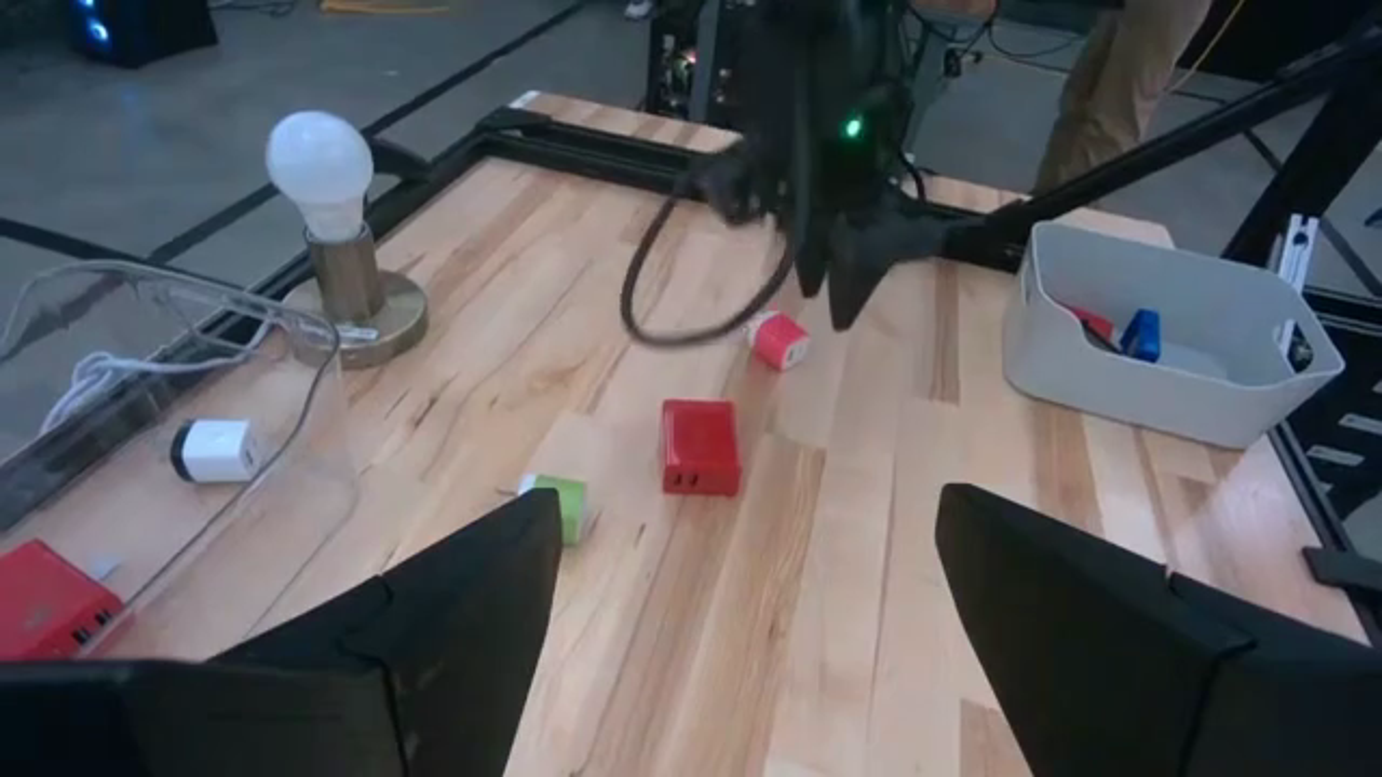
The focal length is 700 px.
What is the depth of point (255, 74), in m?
3.130
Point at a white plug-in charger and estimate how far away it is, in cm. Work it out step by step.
Location: (212, 443)
Edges: (215, 421), (215, 482)
Apparent span = 482 - 421 = 61 px
Physical span: about 3.4 cm
Depth = focal length * physical span / apparent span = 700 * 3.4 / 61 = 39.0 cm
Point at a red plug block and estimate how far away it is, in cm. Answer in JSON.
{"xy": [702, 471], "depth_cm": 42.2}
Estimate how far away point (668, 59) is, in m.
2.673
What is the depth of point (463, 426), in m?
0.458
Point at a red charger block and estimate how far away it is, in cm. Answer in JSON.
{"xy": [59, 605], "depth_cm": 31.0}
